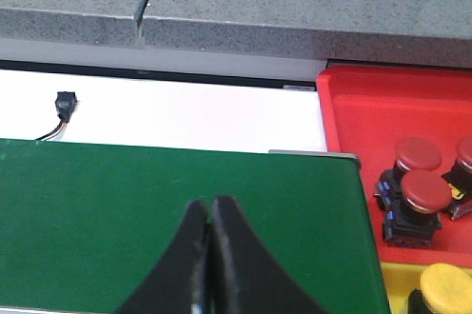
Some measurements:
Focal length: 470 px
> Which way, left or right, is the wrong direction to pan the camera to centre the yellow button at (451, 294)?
left
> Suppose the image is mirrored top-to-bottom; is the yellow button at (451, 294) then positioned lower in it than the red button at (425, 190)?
no
